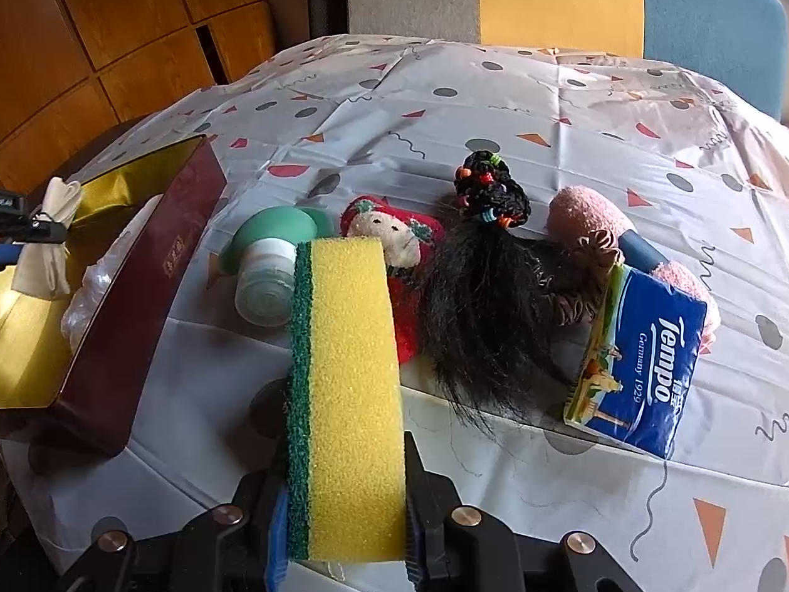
will need to grip the yellow-green sponge at [345, 413], how wide is it
A: 5 centimetres
B: 9 centimetres
C: 3 centimetres
D: 15 centimetres

C

